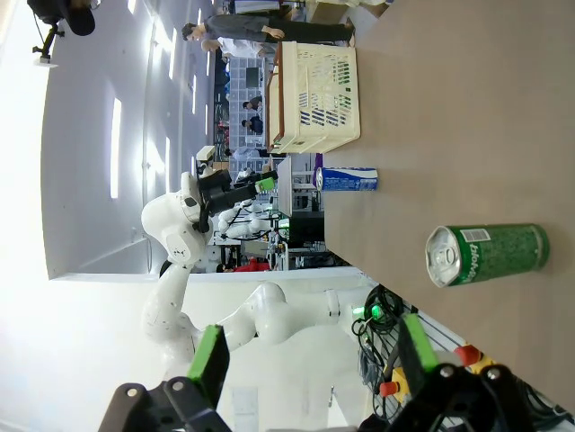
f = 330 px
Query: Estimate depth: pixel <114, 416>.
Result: ~8 centimetres.
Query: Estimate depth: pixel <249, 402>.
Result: ~138 centimetres.
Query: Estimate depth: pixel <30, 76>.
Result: ~172 centimetres.
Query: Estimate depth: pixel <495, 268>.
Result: ~25 centimetres.
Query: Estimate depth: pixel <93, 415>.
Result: ~138 centimetres.
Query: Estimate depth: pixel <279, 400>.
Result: ~138 centimetres.
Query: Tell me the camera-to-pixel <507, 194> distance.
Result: ~34 centimetres.
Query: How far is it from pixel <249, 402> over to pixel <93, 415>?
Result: ~90 centimetres.
